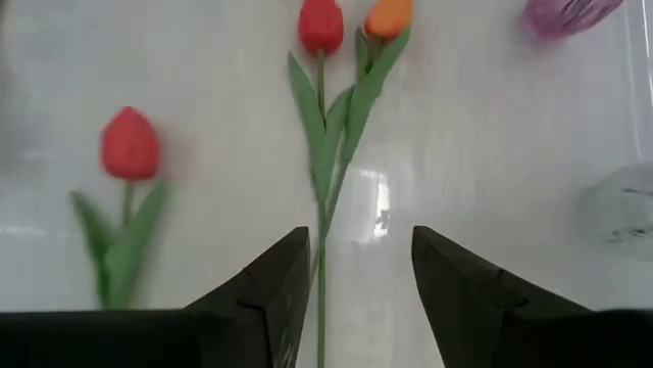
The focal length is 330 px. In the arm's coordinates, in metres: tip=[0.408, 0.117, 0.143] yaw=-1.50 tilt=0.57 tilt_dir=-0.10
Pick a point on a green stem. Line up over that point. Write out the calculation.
Green stem: pixel (128, 198)
Where the gripper would land: (323, 248)
Gap right in the image: about -0.141 m
Gap up in the image: about 0.034 m
Image right, in the arm's axes = (cos(yaw), sin(yaw)) = (cos(-1.50), sin(-1.50)) = (0.071, -0.997)
Image up, in the arm's axes = (-sin(yaw), cos(yaw)) = (0.997, 0.071)
Move = gap right * image right + gap up * image up = -0.141 * (0.071, -0.997) + 0.034 * (0.997, 0.071) = (0.024, 0.143) m
Target = tip + move = (0.408, 0.117) + (0.024, 0.143) = (0.432, 0.260) m
Length of the move = sqrt(0.024^2 + 0.143^2) = 0.145 m
Lined up before the move (within 0.02 m)? 0.145 >= 0.02, so no
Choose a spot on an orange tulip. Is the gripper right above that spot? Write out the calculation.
Orange tulip: pixel (389, 19)
Where the gripper would land: (323, 248)
Gap right in the image: about 0.045 m
Gap up in the image: about 0.170 m
Image right, in the arm's axes = (cos(yaw), sin(yaw)) = (cos(-1.50), sin(-1.50)) = (0.071, -0.997)
Image up, in the arm's axes = (-sin(yaw), cos(yaw)) = (0.997, 0.071)
Move = gap right * image right + gap up * image up = 0.045 * (0.071, -0.997) + 0.170 * (0.997, 0.071) = (0.173, -0.033) m
Target = tip + move = (0.408, 0.117) + (0.173, -0.033) = (0.581, 0.084) m
Length of the move = sqrt(0.173^2 + (-0.033)^2) = 0.176 m
Lined up (within 0.02 m)? 0.176 >= 0.02, so no
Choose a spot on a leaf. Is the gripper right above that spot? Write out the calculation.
Leaf: pixel (126, 254)
Where the gripper would land: (323, 248)
Gap right in the image: about -0.134 m
Gap up in the image: about -0.005 m
Image right, in the arm's axes = (cos(yaw), sin(yaw)) = (cos(-1.50), sin(-1.50)) = (0.071, -0.997)
Image up, in the arm's axes = (-sin(yaw), cos(yaw)) = (0.997, 0.071)
Move = gap right * image right + gap up * image up = -0.134 * (0.071, -0.997) + (-0.005) * (0.997, 0.071) = (-0.014, 0.133) m
Target = tip + move = (0.408, 0.117) + (-0.014, 0.133) = (0.394, 0.250) m
Length of the move = sqrt((-0.014)^2 + 0.133^2) = 0.134 m
Lined up (within 0.02 m)? 0.134 >= 0.02, so no
